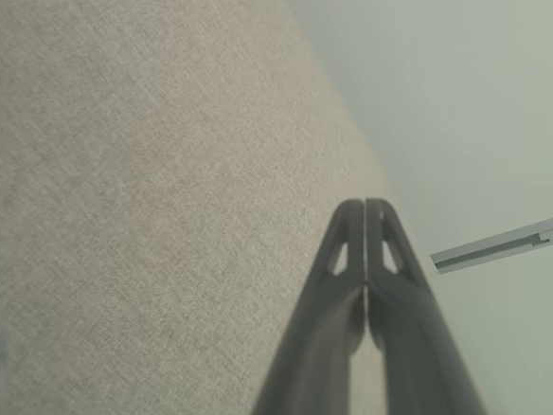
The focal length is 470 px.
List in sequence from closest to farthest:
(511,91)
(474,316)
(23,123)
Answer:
(23,123), (511,91), (474,316)

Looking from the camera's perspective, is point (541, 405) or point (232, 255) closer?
point (232, 255)

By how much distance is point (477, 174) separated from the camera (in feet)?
2.50

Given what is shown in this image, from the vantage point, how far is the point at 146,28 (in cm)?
23.1

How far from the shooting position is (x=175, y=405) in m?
0.20

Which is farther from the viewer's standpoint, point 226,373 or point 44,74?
point 226,373

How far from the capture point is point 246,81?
0.959 feet

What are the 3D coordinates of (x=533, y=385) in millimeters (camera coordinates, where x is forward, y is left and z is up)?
(1050, -588, -417)

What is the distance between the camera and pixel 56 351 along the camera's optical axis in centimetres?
16.9

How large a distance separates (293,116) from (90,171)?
16.7cm

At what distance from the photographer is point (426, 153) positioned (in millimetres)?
768

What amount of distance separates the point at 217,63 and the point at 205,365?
15.9 cm

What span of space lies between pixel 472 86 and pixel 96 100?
0.60 meters

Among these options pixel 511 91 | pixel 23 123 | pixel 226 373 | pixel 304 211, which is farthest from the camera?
pixel 511 91

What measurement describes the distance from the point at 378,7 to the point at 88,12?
519 millimetres

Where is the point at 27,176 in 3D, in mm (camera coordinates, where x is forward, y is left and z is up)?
(172, 81, 11)

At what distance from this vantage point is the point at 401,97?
71.1 centimetres

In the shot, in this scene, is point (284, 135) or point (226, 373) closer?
point (226, 373)

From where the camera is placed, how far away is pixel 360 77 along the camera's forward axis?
2.341 feet

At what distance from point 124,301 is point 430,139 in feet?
2.14

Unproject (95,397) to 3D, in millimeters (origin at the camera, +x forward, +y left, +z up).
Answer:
(176, 58, -62)

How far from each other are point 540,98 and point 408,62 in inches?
8.24

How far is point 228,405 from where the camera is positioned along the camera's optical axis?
0.22 meters
